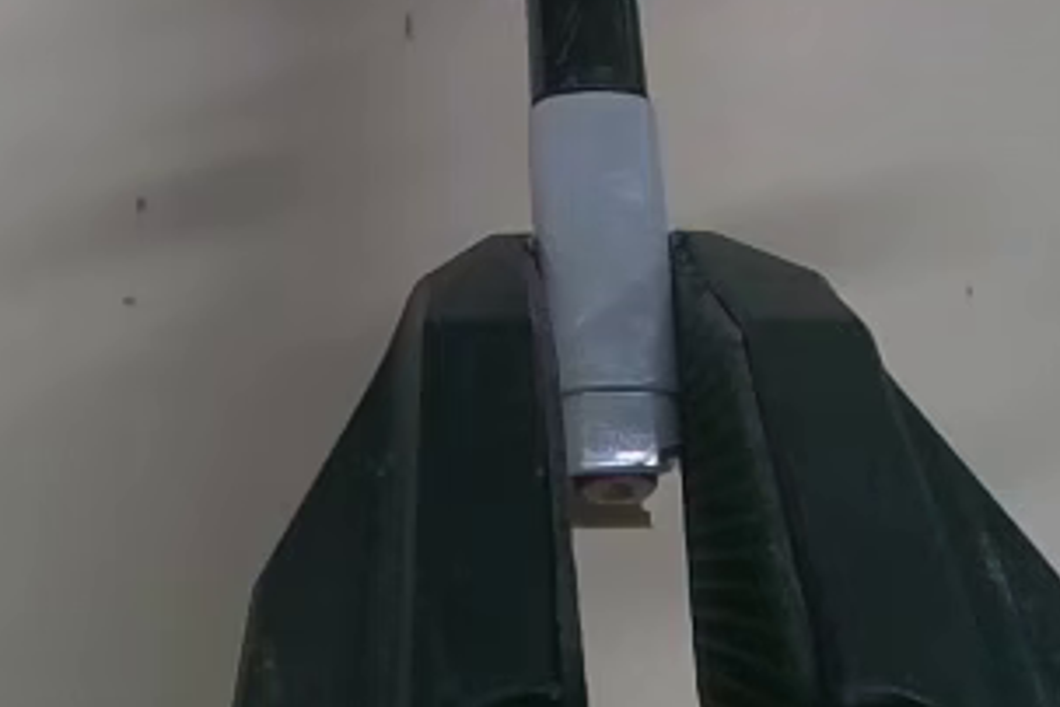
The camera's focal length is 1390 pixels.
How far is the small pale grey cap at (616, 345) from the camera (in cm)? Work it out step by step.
Actual size ~ 2.9 cm
Edges: (585, 91), (635, 497)
Apparent size = sqrt((635 - 585)**2 + (497 - 91)**2) = 409 px
Depth = focal length * actual size / apparent size = 1390 * 2.9 / 409 = 9.9 cm
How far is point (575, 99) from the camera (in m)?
0.099
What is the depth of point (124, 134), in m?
0.218
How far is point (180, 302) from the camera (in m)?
0.194
